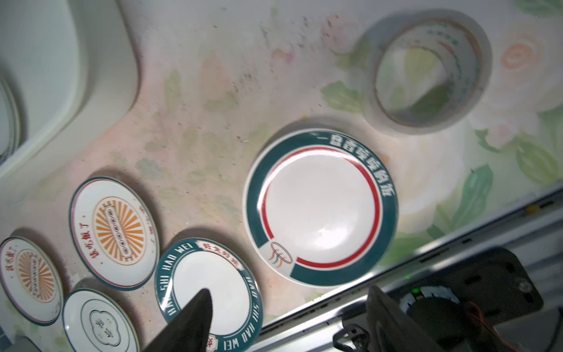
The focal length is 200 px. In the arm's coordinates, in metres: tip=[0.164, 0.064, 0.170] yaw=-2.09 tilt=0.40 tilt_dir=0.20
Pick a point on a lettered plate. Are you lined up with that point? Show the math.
Lettered plate: at (319, 199)
Going straight down, the gripper lands at: (318, 203)
Gap right in the image ≈ 0.001 m
Gap up in the image ≈ 0.005 m
Image right, in the arm's axes = (cos(yaw), sin(yaw)) = (cos(-2.09), sin(-2.09)) = (-0.496, -0.868)
Image up, in the arm's axes = (-sin(yaw), cos(yaw)) = (0.868, -0.496)
Move = gap right × image right + gap up × image up = 0.001 × (-0.496, -0.868) + 0.005 × (0.868, -0.496) = (0.004, -0.003) m
New position = tip + move = (0.164, 0.064) + (0.004, -0.003) = (0.168, 0.061) m
Distance to move = √(0.004² + (-0.003)²) = 0.005 m
Lined up (within 0.02 m)? 0.005 < 0.02, so yes
